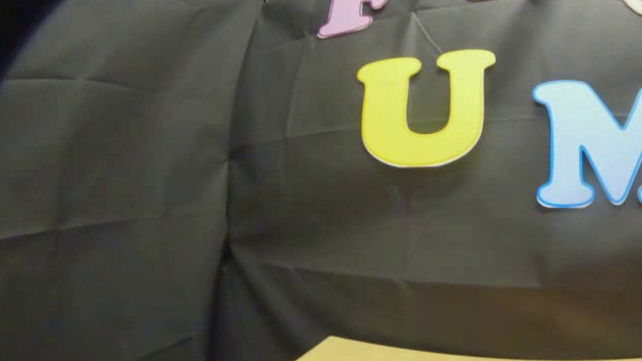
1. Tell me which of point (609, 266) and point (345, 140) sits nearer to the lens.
Point (609, 266) is nearer.
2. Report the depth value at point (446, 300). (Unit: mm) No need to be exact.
About 442 millimetres from the camera.
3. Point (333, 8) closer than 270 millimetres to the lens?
no
